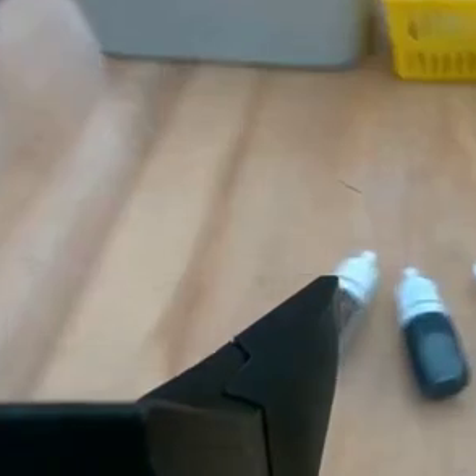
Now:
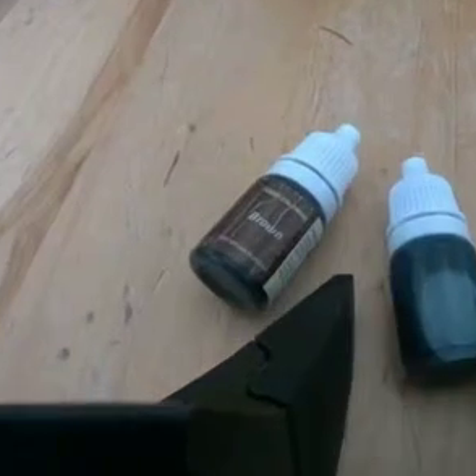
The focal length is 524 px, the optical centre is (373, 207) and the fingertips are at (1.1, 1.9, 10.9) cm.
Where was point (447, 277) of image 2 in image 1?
[436, 336]
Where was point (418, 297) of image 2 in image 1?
[421, 349]
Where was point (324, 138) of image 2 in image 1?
[355, 261]
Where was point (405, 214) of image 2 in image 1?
[407, 302]
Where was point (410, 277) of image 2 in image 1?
[415, 338]
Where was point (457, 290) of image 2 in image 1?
[443, 343]
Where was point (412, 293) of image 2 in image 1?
[417, 347]
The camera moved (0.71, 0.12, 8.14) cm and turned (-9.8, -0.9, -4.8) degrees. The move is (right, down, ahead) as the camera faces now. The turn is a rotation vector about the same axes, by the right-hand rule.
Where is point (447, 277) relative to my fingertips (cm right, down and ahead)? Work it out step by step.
Same point in image 1: (436, 336)
Lens distortion: small
Corrected for the turn = (436, 336) rotated by (9.8, 0.9, 4.8) degrees = (435, 249)
Shift in y = 249 - 277 = -28 px
Pixels from centre = 249 - 207 = 42 px
Depth = (focal length * move down - pixels from centre * move ahead) / shift = (524 * 0.12 - 42 * 8.14) / (-28) = (62.88 - 341.88) / (-28) = -279 / (-28) = 10.0 cm
Right of the camera = (x - centre x) * depth / focal length = (447 - 373) * 10.0 / 524 = 1.4 cm
Down from the camera = (y - centre y) * depth / focal length = (277 - 207) * 10.0 / 524 = 1.3 cm
Offset = (right, down, depth) - fingertips = (1.4, 1.3, 10.0) - (1.1, 1.9, 10.9) = (0.3, -0.6, -0.9) cm
Between the fingers? yes
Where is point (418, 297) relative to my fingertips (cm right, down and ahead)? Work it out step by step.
Same point in image 1: (421, 349)
Lens distortion: small
Corrected for the turn = (421, 349) rotated by (9.8, 0.9, 4.8) degrees = (420, 260)
Shift in y = 260 - 297 = -37 px
Pixels from centre = 260 - 207 = 53 px
Depth = (focal length * move down - pixels from centre * move ahead) / shift = (524 * 0.12 - 53 * 8.14) / (-37) = (62.88 - 431.42) / (-37) = -368.54 / (-37) = 10.0 cm
Right of the camera = (x - centre x) * depth / focal length = (418 - 373) * 10.0 / 524 = 0.9 cm
Down from the camera = (y - centre y) * depth / focal length = (297 - 207) * 10.0 / 524 = 1.7 cm
Offset = (right, down, depth) - fingertips = (0.9, 1.7, 10.0) - (1.1, 1.9, 10.9) = (-0.2, -0.2, -0.9) cm
Between the fingers? yes
